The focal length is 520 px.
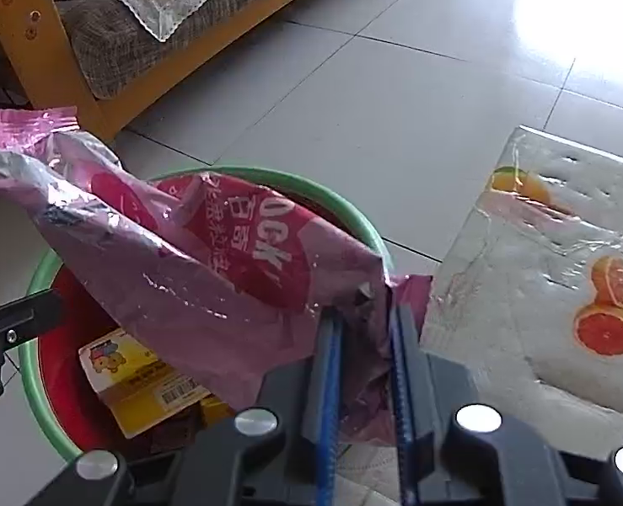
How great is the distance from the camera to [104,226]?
127 millimetres

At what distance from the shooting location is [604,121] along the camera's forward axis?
3.254 ft

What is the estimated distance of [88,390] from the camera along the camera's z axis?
0.34m

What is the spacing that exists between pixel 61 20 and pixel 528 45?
3.719 ft

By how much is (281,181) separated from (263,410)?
0.28 meters

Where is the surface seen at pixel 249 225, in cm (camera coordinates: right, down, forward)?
(-1.5, -0.7, 12.8)

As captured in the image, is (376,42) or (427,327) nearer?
(427,327)

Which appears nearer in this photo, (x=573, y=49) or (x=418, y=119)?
(x=418, y=119)

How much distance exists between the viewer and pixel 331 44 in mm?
1326

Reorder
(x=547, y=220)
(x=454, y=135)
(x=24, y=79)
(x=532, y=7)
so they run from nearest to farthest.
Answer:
(x=547, y=220) < (x=24, y=79) < (x=454, y=135) < (x=532, y=7)

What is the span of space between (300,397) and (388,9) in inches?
60.83

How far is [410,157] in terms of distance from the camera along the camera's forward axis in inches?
40.05

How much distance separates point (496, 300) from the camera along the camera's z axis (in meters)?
0.30

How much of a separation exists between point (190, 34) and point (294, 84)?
0.31 metres

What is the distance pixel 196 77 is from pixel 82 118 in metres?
0.47

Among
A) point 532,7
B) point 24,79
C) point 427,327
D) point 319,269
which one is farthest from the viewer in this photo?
point 532,7

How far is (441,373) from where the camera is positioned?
9.3 cm

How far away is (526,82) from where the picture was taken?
3.659 ft

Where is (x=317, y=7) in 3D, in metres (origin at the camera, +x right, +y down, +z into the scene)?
(0.007, -0.758, 1.479)

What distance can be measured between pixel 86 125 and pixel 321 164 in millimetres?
487

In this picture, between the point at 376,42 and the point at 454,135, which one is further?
the point at 376,42

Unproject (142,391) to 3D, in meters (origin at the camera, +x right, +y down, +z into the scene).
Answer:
(-0.118, 0.099, 0.341)

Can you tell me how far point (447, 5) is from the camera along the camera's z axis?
1.40 m
